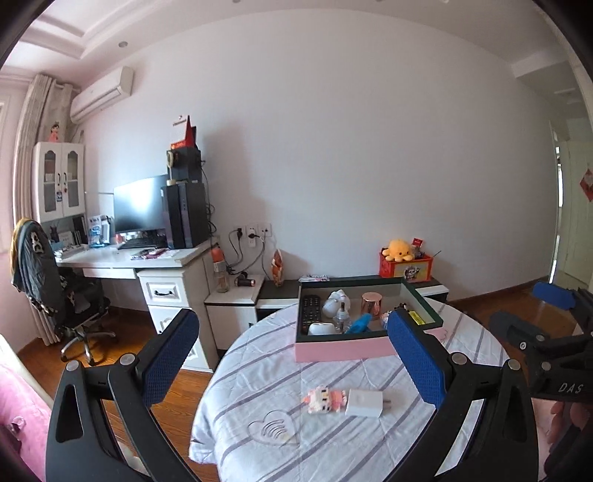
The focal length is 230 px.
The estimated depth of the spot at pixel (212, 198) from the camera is 58 in.
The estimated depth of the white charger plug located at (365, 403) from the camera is 10 in.
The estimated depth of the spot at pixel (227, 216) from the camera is 59 in.
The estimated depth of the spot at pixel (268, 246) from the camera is 60 in.
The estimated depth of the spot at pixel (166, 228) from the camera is 46 in.
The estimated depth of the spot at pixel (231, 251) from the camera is 60 in.
